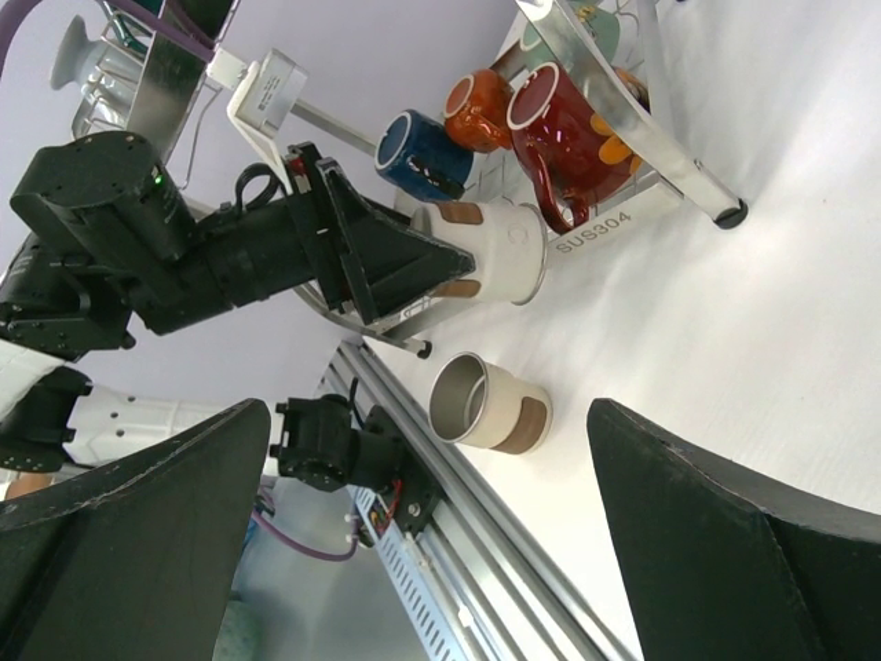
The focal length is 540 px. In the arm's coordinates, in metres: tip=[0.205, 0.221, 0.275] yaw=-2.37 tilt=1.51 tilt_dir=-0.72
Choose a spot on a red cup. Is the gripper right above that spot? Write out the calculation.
Red cup: pixel (576, 161)
Where the gripper would land: (817, 546)
Gap right in the image ≈ -0.033 m
Gap up in the image ≈ 0.268 m
Image right, in the arm's axes = (cos(yaw), sin(yaw)) = (cos(-2.37), sin(-2.37)) = (-0.717, -0.697)
Image up, in the arm's axes = (-sin(yaw), cos(yaw)) = (0.697, -0.717)
Move = gap right × image right + gap up × image up = -0.033 × (-0.717, -0.697) + 0.268 × (0.697, -0.717) = (0.210, -0.169) m
New position = tip + move = (0.205, 0.221) + (0.210, -0.169) = (0.415, 0.052) m
Distance to move = √(0.210² + (-0.169)²) = 0.270 m
Lined up (within 0.02 m)? 0.270 ≥ 0.02, so no
